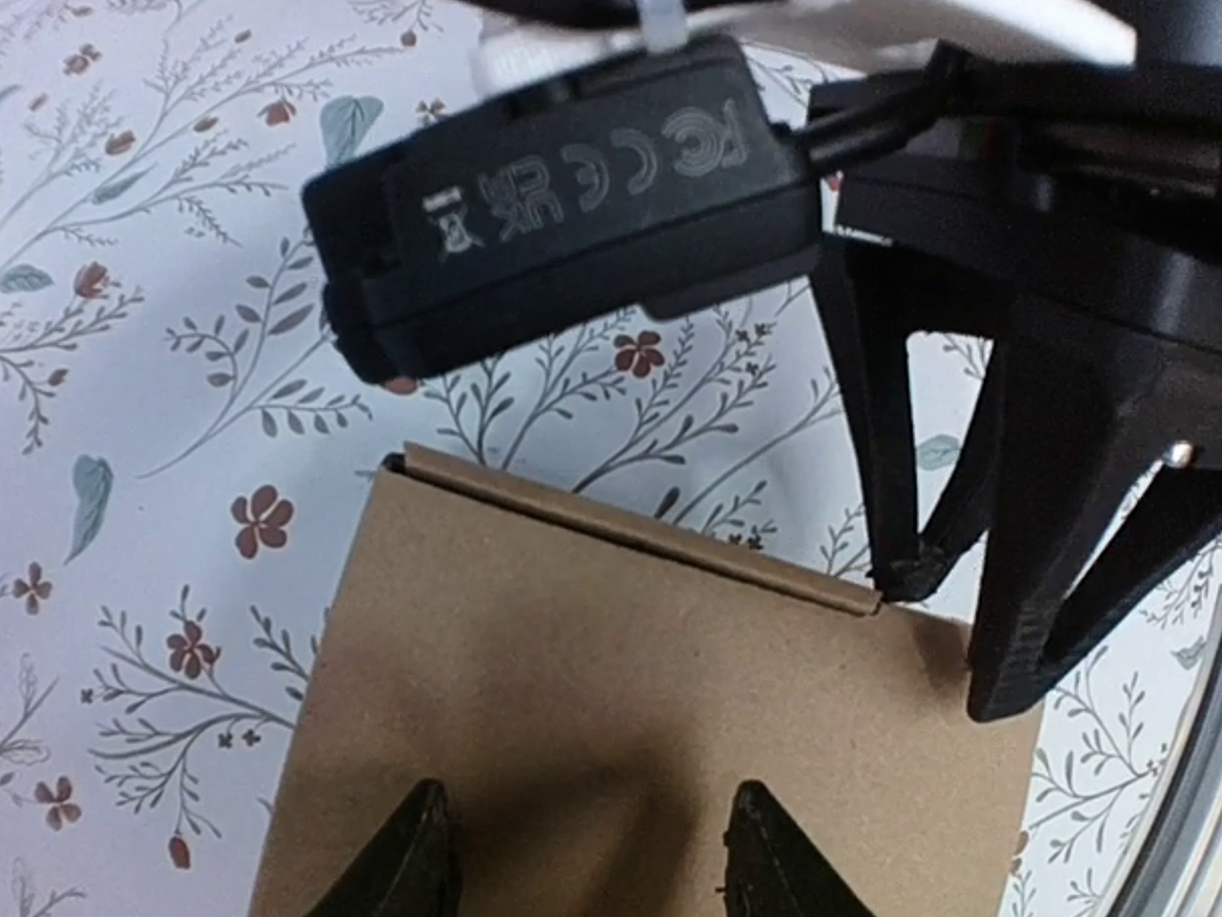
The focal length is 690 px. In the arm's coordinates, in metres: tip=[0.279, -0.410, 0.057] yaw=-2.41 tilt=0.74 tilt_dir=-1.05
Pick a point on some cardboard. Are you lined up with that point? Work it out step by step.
Cardboard: pixel (592, 665)
Spot straight below the gripper: (585, 809)
Offset right in the image ≈ 0.002 m
Offset up in the image ≈ 0.023 m
Image right, in the arm's axes = (cos(yaw), sin(yaw)) = (cos(-2.41), sin(-2.41)) = (-0.744, -0.668)
Image up, in the arm's axes = (-sin(yaw), cos(yaw)) = (0.668, -0.744)
Move = offset right * image right + offset up * image up = 0.002 * (-0.744, -0.668) + 0.023 * (0.668, -0.744) = (0.014, -0.018) m
Goal = tip + move = (0.279, -0.410) + (0.014, -0.018) = (0.293, -0.428) m
Length of the move = sqrt(0.014^2 + (-0.018)^2) = 0.023 m
Lined up (within 0.02 m)? 0.023 >= 0.02, so no
